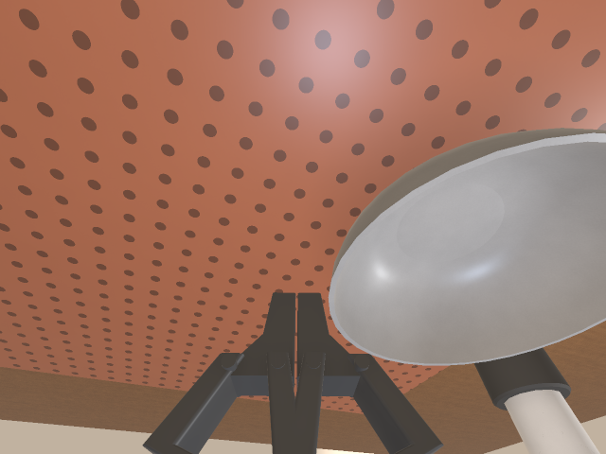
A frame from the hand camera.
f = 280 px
Question: How far apart, point to point, are the bowl @ (479, 252) and the spot at pixel (432, 31)? Roughly is fine.
Answer: 15 cm.

Question: How far apart, point to point, are the spot at pixel (301, 231) and the spot at pixel (576, 172)? Roughly is fine.
Answer: 16 cm.

Question: How far apart, point to point, are the spot at pixel (471, 293) and the spot at pixel (140, 25)? Roughly is fine.
Answer: 26 cm.

Question: How far apart, point to point, are the spot at pixel (76, 375) and the spot at pixel (183, 314)? Roughly is fine.
Answer: 21 cm.

Question: Give the depth of the spot at pixel (576, 172) relative to the camera. Roughly is fine.
Answer: 15 cm.

Question: What's the depth to the bowl @ (479, 252)? Roughly is fine.
Answer: 21 cm.

